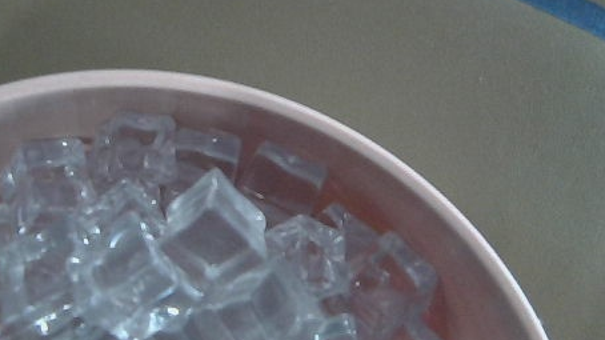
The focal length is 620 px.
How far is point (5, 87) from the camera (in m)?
0.131
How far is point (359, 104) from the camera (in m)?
0.226
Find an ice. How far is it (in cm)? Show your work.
Location: (281, 180)
Opposite edges: (243, 171), (315, 203)
Apparent size = sqrt((315 - 243)**2 + (203 - 171)**2) = 79 px
True size ~ 2.4 cm
Depth = focal length * true size / apparent size = 620 * 2.4 / 79 = 18.8 cm
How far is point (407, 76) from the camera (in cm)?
22.5
